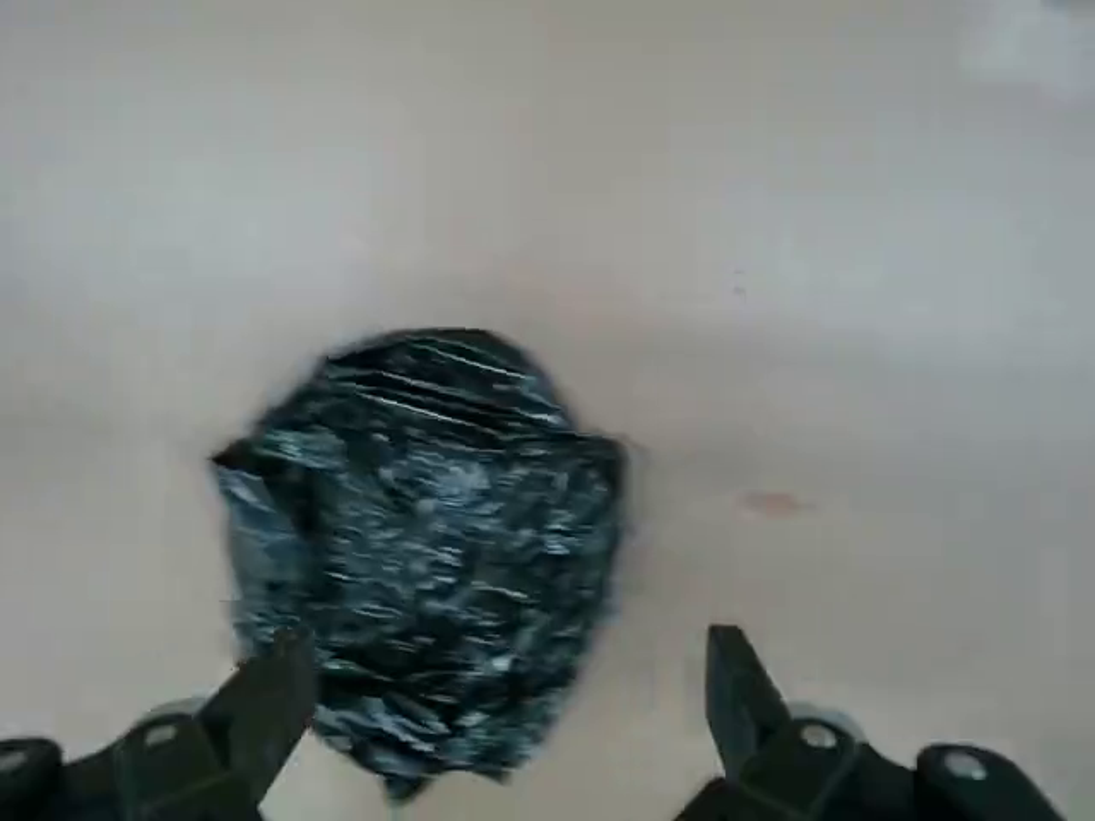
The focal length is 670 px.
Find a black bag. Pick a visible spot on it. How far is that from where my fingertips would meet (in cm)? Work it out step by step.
Where the fingertips would meet: pixel (515, 635), depth ~ 15.6 cm
Black bag: pixel (430, 531), depth ~ 56.5 cm
Forward = object depth - fingertip depth = 56.5 - 15.6 = 40.9 cm
Right of the fingertips ~ -9.4 cm
Down from the fingertips ~ 4.4 cm
Distance = sqrt(forward**2 + right**2 + down**2) = sqrt(40.9**2 + (-9.4)**2 + 4.4**2) = 42.2 cm
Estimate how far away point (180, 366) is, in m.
0.533
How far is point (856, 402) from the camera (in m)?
0.583
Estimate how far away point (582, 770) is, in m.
0.639
